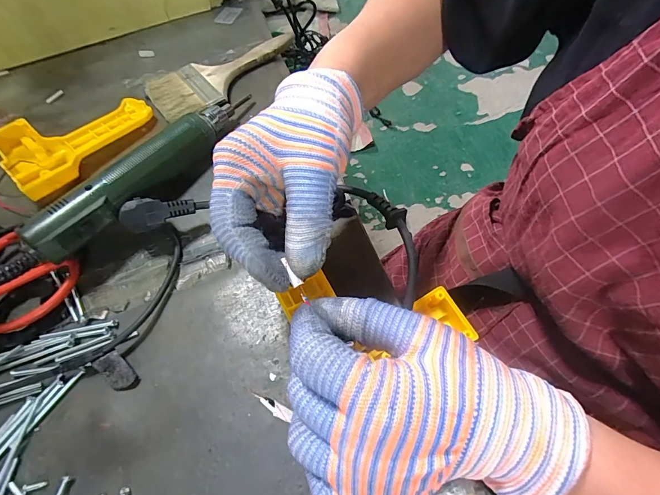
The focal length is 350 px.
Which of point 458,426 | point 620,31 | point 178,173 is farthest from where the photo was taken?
point 178,173

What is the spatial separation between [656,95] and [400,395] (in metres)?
0.171

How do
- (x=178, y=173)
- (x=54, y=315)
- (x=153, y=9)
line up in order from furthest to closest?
(x=153, y=9) → (x=178, y=173) → (x=54, y=315)

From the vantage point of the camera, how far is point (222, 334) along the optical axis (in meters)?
0.272

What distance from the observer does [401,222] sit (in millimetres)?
273

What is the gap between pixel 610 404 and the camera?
0.246 meters

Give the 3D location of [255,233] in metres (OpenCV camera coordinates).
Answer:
(-0.039, -0.007, 0.183)

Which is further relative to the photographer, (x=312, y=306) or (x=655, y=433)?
(x=655, y=433)

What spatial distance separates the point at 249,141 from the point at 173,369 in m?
0.185

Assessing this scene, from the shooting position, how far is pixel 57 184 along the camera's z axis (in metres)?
0.358

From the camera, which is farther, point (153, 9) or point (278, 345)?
point (153, 9)

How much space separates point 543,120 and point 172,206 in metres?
0.279

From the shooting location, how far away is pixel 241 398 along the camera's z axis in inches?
9.77

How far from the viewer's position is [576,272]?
0.200 metres

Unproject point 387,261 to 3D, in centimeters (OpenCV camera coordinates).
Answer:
(8.6, 2.1, 52.4)

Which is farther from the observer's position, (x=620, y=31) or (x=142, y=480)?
(x=142, y=480)

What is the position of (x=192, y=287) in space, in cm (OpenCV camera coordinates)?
(-11.6, 3.3, 29.7)

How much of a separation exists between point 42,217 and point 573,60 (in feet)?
1.255

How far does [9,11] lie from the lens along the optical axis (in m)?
0.446

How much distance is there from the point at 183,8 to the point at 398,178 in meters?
0.904

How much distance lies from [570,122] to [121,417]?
34.0cm

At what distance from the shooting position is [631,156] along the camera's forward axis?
0.522ft

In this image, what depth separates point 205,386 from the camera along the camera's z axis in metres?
0.255
